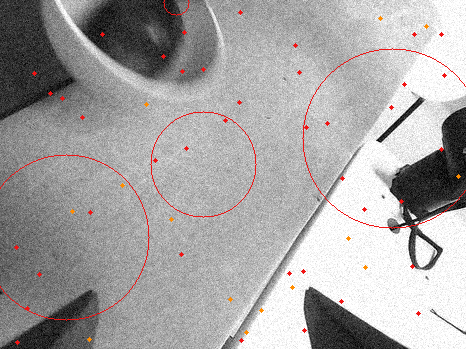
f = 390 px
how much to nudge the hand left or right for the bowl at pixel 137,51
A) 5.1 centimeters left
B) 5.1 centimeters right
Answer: A)
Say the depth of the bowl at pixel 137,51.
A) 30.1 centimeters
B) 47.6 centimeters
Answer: A)
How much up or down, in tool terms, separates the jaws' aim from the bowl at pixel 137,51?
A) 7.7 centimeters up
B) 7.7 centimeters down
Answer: A)
